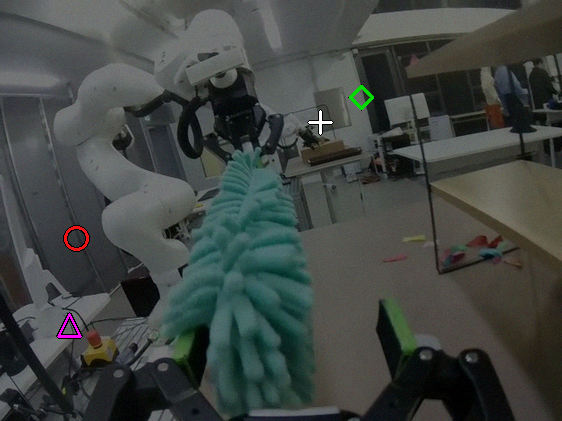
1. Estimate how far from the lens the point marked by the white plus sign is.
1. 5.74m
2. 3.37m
1
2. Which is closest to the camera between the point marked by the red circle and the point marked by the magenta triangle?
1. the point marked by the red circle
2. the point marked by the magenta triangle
2
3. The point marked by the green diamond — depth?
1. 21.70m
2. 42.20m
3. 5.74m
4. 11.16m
3
